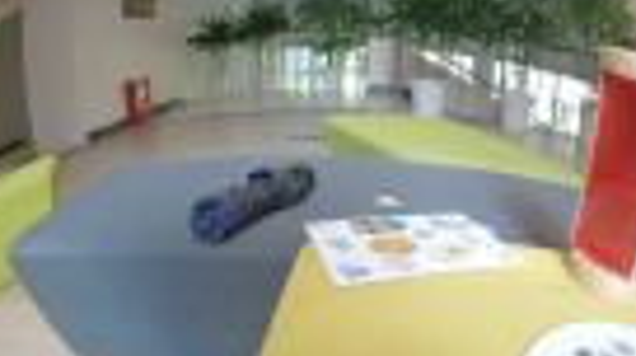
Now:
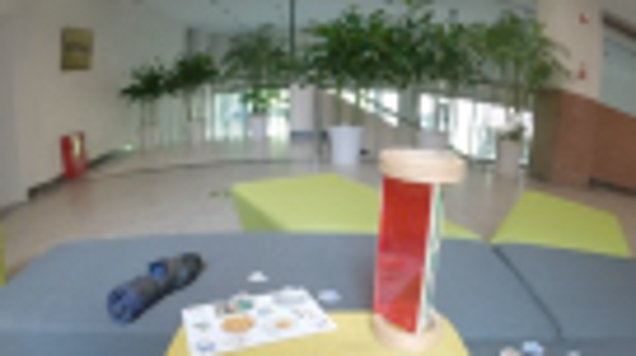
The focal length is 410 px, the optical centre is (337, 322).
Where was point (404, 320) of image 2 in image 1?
[618, 262]
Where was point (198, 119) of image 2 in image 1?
[269, 69]
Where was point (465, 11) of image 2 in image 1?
out of view
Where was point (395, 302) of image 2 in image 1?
[606, 236]
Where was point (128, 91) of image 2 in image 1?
[195, 39]
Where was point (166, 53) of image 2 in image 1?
[235, 3]
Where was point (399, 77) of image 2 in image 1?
[484, 35]
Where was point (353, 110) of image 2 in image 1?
[434, 66]
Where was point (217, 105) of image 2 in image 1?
[289, 57]
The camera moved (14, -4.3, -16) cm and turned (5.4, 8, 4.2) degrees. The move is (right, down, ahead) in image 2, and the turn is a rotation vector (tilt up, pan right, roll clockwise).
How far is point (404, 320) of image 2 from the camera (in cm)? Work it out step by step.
In image 1: (618, 262)
Lens distortion: too large to triangulate
Depth ≈ 54.2 cm
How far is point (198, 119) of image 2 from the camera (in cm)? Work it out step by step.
In image 1: (269, 69)
Lens distortion: too large to triangulate
Depth ≈ 557.6 cm
